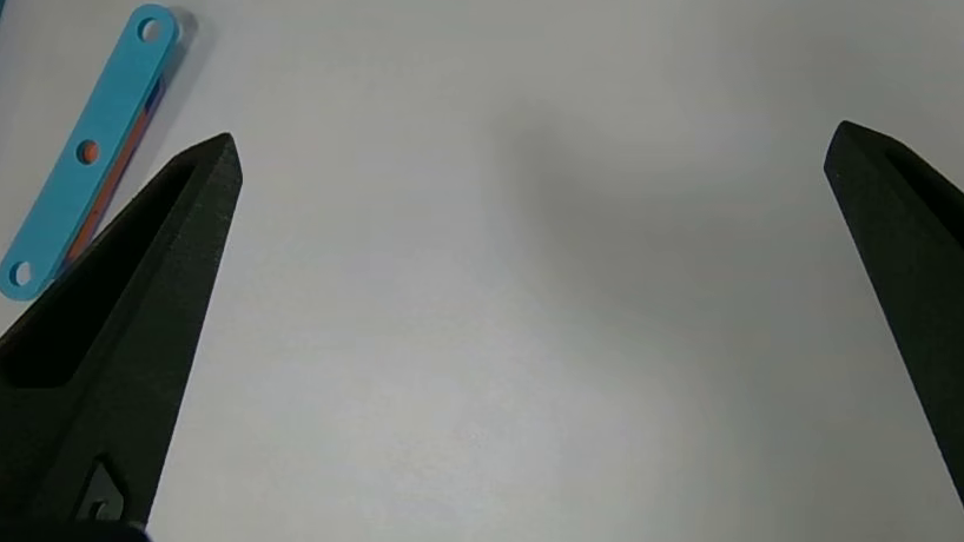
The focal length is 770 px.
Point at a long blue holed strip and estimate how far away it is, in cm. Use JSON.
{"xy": [58, 230], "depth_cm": 27.6}
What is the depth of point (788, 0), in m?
0.25
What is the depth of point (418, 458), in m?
0.25
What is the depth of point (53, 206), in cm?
27.8
